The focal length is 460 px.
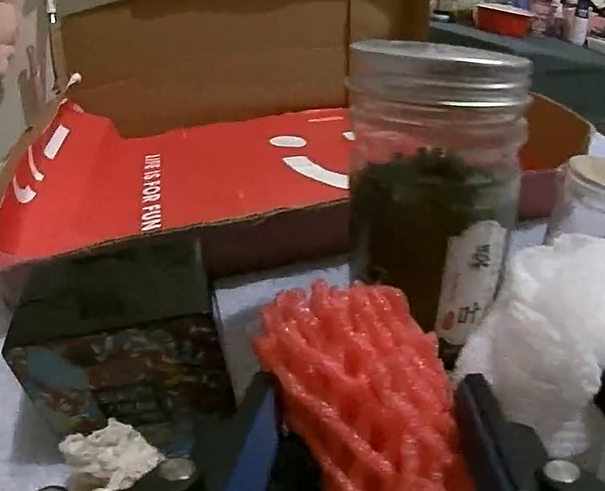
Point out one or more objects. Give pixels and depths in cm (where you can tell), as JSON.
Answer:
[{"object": "red foam net sleeve", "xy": [368, 408]}, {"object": "dark printed box", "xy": [116, 341], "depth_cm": 12.0}, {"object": "open red cardboard box", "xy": [190, 186], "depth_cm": 32.6}]

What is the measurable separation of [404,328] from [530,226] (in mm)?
203

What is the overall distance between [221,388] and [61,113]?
32.1cm

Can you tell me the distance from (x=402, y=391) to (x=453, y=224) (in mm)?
51

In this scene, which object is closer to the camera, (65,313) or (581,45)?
(65,313)

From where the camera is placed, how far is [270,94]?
17.55 inches

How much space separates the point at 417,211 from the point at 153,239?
0.399 ft

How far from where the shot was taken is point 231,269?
0.23 meters

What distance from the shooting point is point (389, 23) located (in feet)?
1.42

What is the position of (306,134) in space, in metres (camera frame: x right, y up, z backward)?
(0.002, 0.103, -0.413)

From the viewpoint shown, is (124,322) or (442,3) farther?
(442,3)

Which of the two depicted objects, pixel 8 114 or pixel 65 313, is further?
pixel 8 114

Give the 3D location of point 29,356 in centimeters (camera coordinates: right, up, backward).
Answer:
(-8.3, -3.1, -11.5)

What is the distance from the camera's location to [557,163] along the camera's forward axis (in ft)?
0.92

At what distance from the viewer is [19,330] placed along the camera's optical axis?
118 mm

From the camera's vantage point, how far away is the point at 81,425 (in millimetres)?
135

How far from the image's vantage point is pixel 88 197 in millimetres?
292

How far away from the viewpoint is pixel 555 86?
0.89 meters
